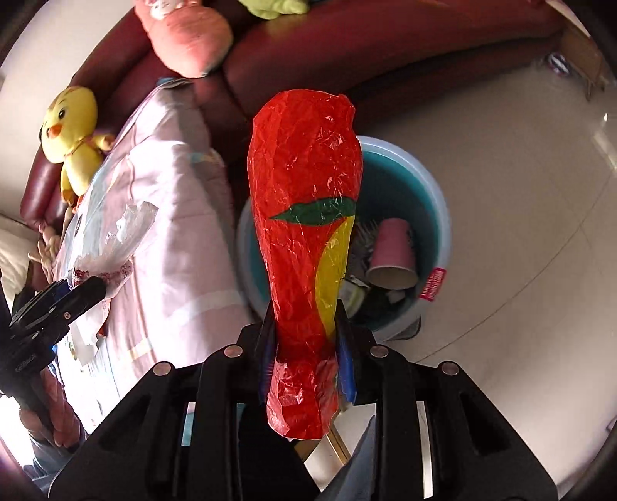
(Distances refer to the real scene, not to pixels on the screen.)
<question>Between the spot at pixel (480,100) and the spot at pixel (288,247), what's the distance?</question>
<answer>104.6 centimetres</answer>
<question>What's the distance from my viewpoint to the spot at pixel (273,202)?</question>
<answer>10.3 centimetres</answer>
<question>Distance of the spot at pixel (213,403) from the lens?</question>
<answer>5.1 centimetres</answer>
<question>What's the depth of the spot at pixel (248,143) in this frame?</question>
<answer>48.7 centimetres</answer>
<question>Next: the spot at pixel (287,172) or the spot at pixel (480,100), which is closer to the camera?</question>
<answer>the spot at pixel (287,172)</answer>
